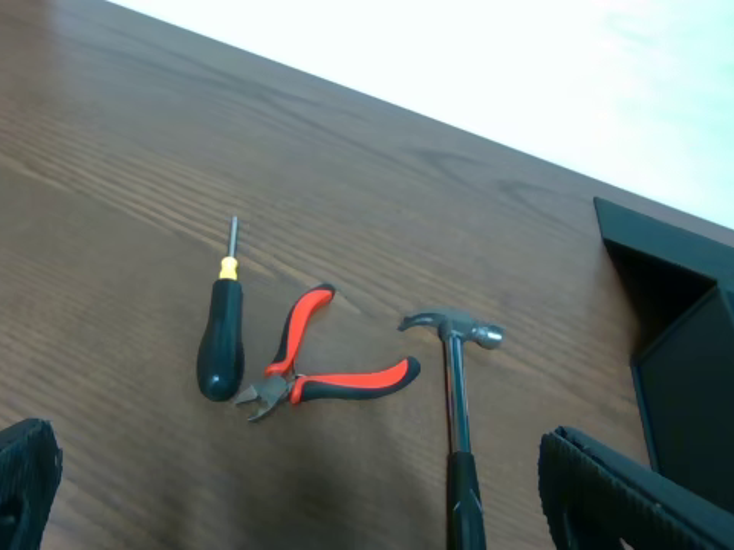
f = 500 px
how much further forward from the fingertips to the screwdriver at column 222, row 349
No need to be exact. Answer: 0.14 m
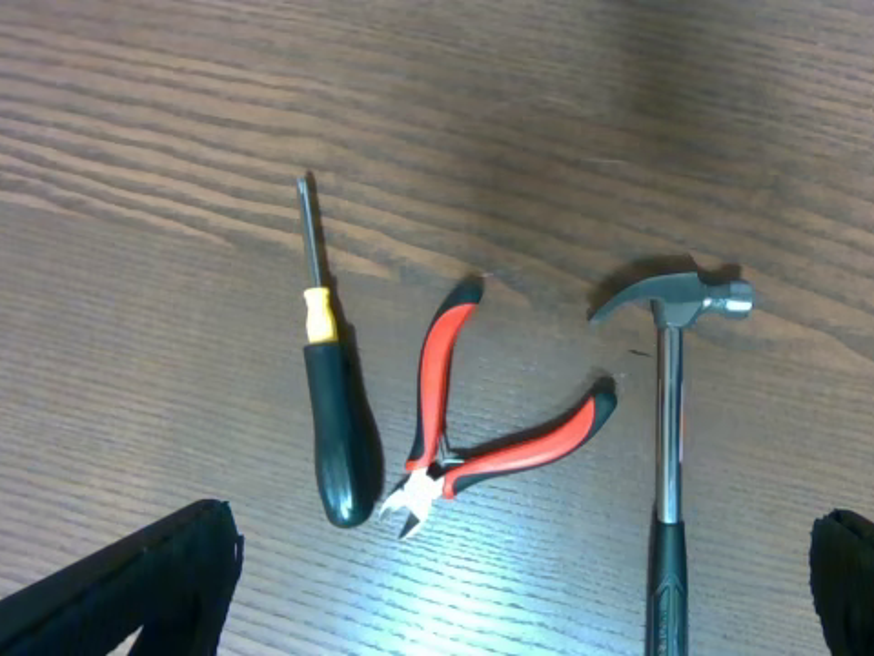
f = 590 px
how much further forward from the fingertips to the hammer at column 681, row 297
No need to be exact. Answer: 0.15 m
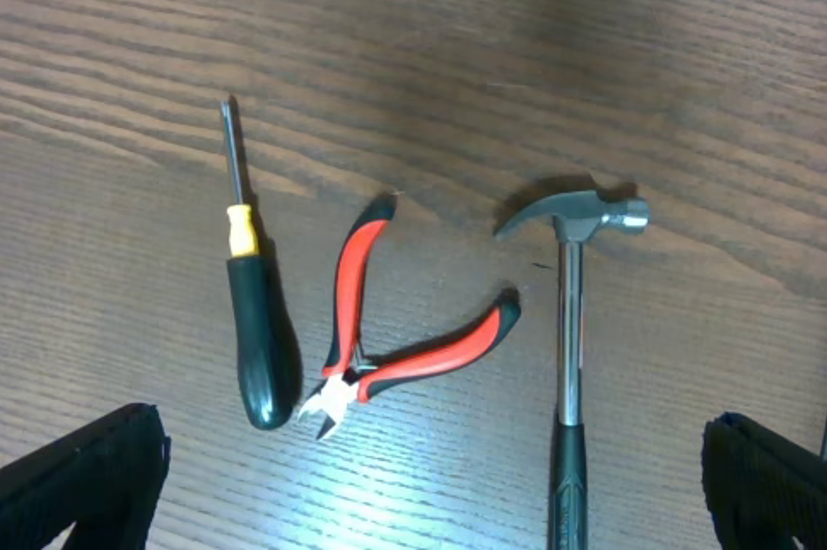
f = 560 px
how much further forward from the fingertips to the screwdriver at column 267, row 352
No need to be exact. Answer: 0.12 m
